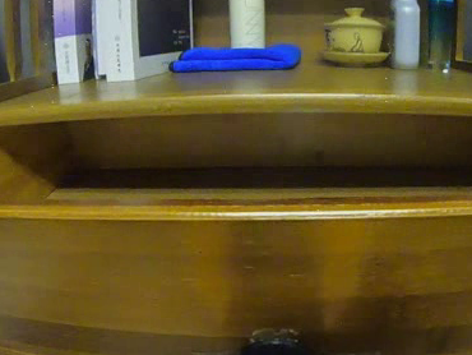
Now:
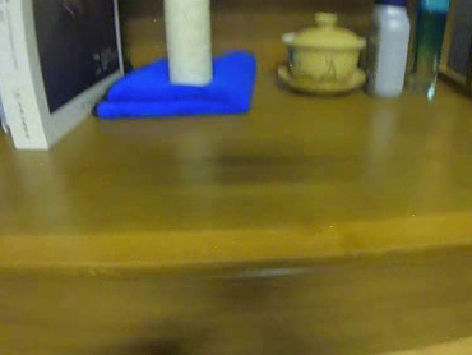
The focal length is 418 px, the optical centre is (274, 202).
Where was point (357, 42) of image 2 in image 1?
[379, 24]
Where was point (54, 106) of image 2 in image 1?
[142, 53]
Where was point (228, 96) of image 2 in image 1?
[278, 56]
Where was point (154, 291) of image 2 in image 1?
[206, 195]
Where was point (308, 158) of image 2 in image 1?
[336, 80]
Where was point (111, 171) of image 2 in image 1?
[187, 83]
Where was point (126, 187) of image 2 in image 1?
[198, 86]
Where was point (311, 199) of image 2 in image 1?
[335, 87]
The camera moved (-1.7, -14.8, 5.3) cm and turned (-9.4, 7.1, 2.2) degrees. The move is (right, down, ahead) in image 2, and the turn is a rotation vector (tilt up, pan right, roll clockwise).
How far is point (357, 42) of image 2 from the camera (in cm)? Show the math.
In image 1: (379, 24)
Lens distortion: too large to triangulate
Depth by eye ≈ 36.3 cm
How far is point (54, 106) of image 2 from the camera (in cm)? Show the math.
In image 1: (142, 53)
Lens distortion: too large to triangulate
Depth by eye ≈ 29.4 cm
